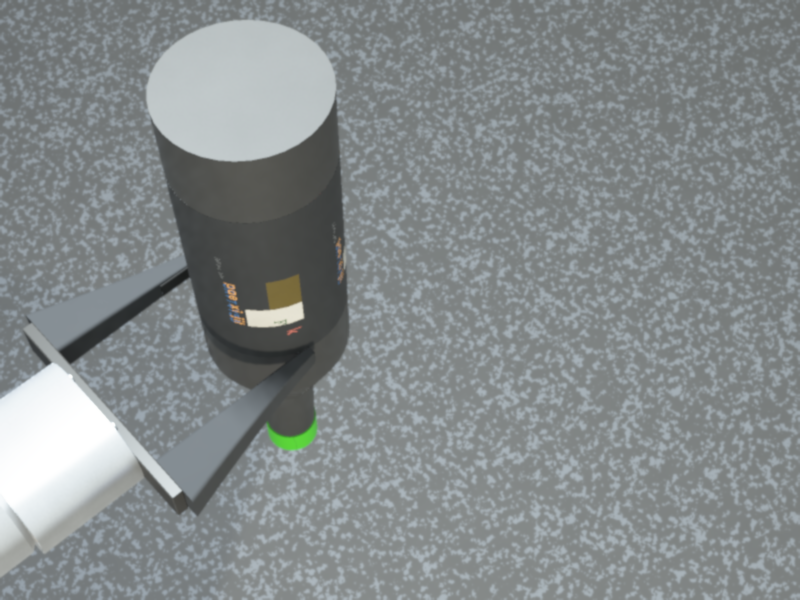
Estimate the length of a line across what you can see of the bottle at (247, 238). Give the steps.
Real size ~ 7.3 cm
Edge pixels: (184, 254), (342, 215)
Apparent size = sqrt((342 - 184)**2 + (254 - 215)**2) = 163 px
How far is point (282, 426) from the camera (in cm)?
71.3
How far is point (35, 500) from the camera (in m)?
0.54
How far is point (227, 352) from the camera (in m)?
0.61
